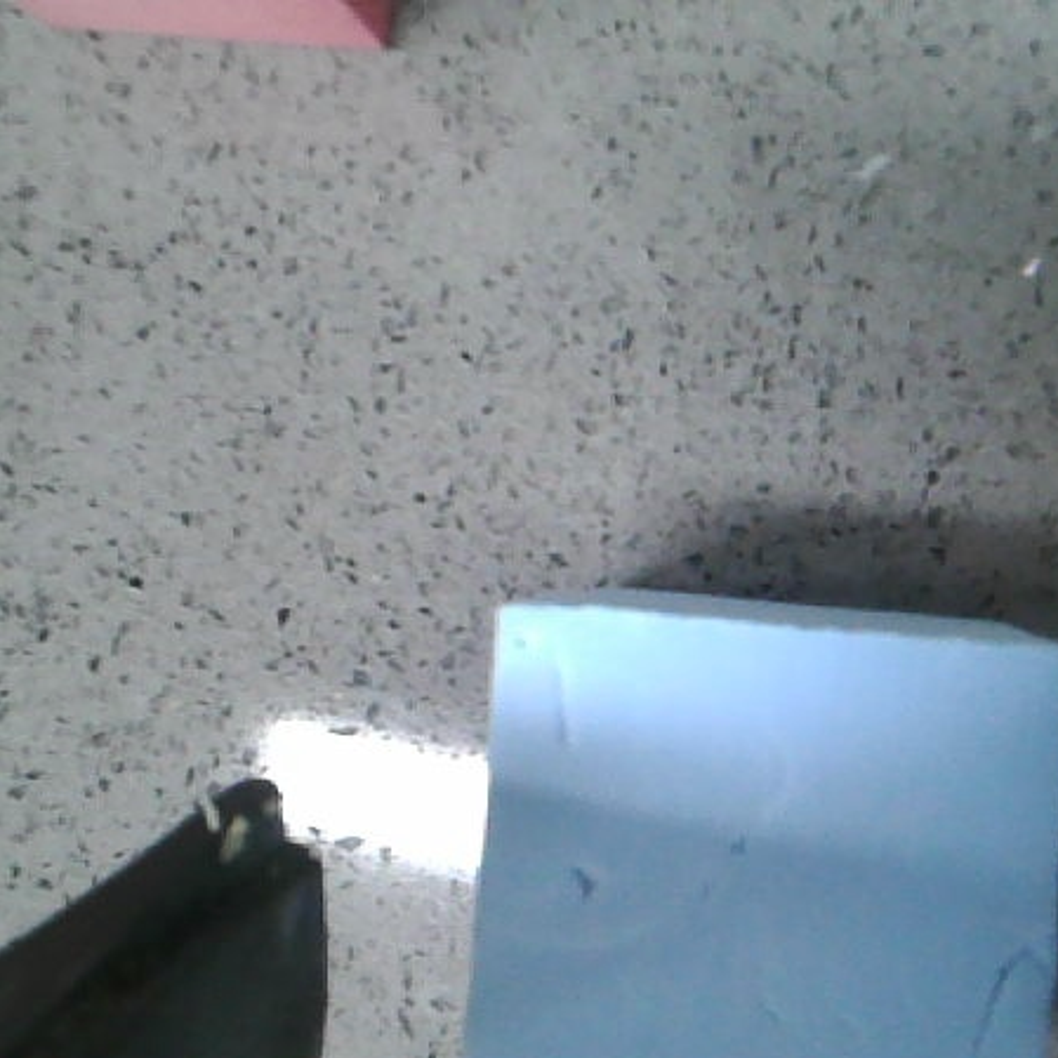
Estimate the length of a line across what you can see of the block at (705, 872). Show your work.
Real span ~ 5.8 cm
Edge pixels: (487, 856), (1056, 900)
Span in pixels = sqrt((1056 - 487)**2 + (900 - 856)**2) = 571 px
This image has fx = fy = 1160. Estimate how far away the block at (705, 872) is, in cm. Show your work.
Depth = focal length * real span / span in pixels = 1160 * 5.8 / 571 = 11.8 cm
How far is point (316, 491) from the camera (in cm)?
19.0
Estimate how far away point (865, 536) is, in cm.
17.6
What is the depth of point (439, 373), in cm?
18.8
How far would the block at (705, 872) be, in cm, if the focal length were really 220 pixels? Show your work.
Depth = focal length * real span / span in pixels = 220 * 5.8 / 571 = 2.2 cm
